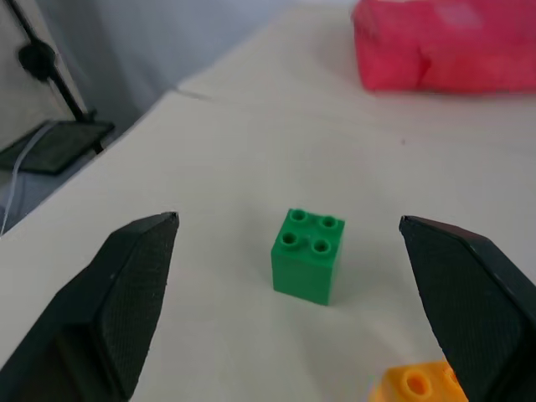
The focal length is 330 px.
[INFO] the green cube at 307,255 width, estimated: 0.03 m
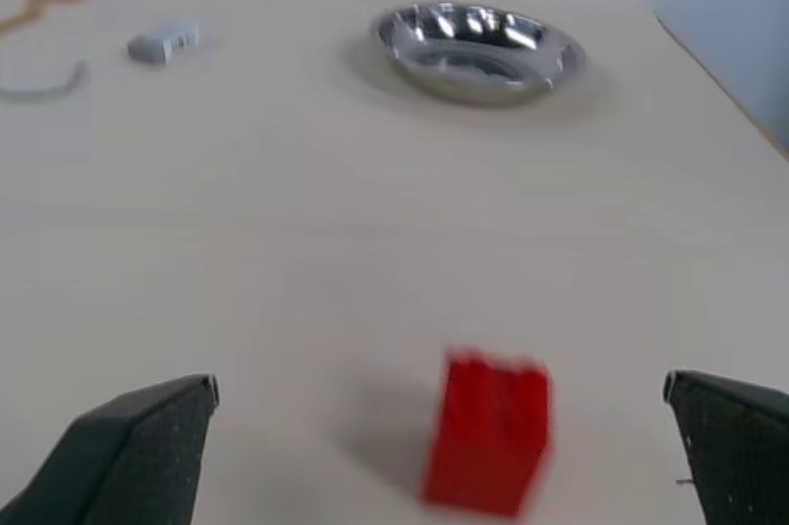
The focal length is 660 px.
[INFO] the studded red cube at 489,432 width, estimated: 0.03 m
